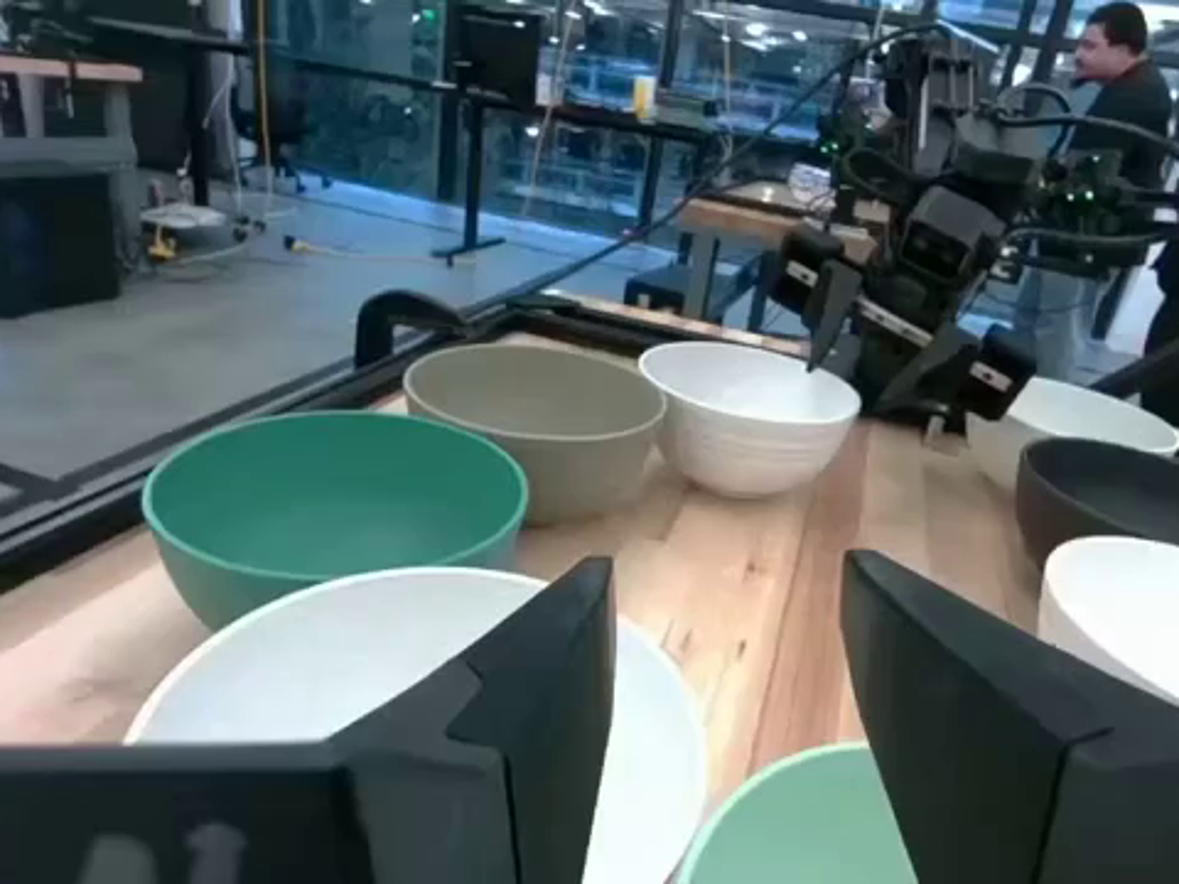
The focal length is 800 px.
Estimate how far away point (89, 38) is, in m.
3.135
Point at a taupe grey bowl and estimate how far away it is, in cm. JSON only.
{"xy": [563, 406], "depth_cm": 52.2}
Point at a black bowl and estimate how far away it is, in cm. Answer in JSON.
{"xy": [1153, 504], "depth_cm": 51.5}
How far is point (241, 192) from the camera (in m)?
3.976
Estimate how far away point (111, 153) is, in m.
3.178
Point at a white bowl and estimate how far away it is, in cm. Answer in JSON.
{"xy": [325, 651], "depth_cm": 26.0}
